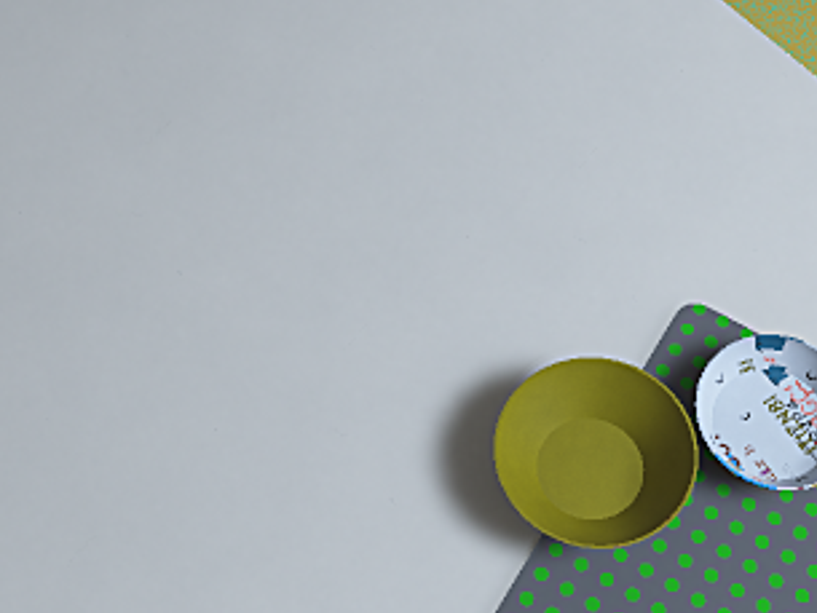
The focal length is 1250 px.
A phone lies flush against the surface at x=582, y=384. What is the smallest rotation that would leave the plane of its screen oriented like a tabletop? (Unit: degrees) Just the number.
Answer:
51
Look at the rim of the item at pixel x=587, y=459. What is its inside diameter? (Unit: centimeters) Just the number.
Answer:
9
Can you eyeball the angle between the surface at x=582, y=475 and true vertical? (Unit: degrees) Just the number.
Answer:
90
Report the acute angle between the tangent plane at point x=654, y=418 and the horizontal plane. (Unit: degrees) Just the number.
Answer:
50
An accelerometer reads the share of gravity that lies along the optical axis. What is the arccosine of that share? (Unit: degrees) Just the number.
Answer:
28
